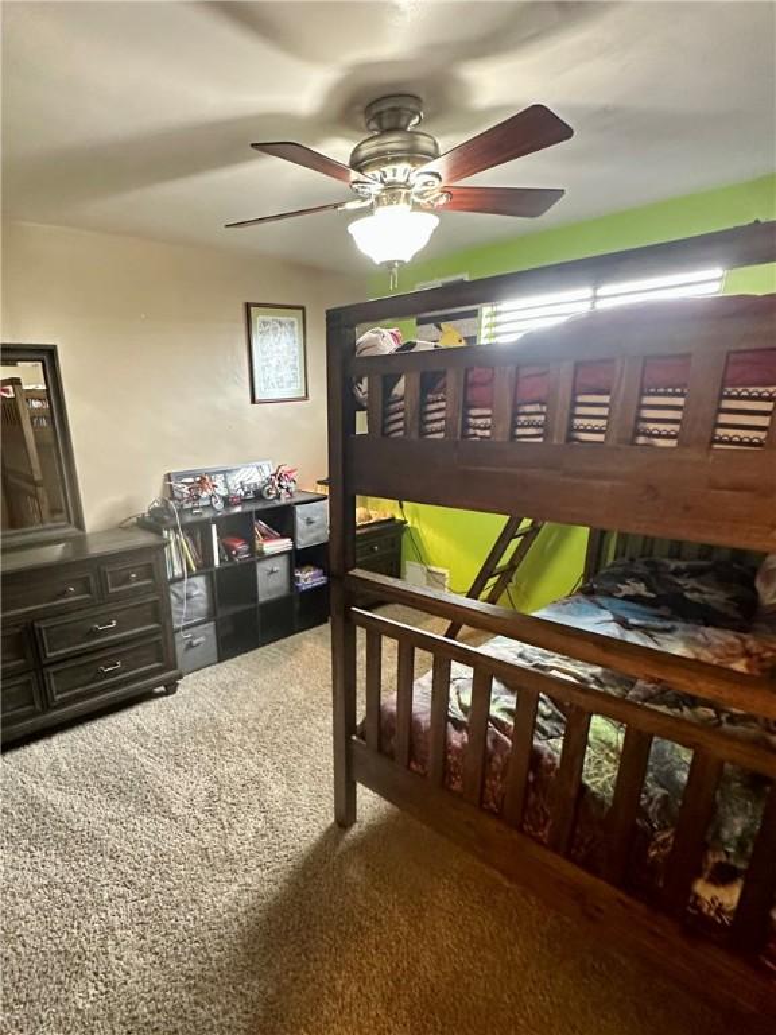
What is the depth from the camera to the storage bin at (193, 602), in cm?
279.5
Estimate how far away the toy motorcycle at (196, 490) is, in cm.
297.3
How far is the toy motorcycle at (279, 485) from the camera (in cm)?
327.5
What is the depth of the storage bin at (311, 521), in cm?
324.6
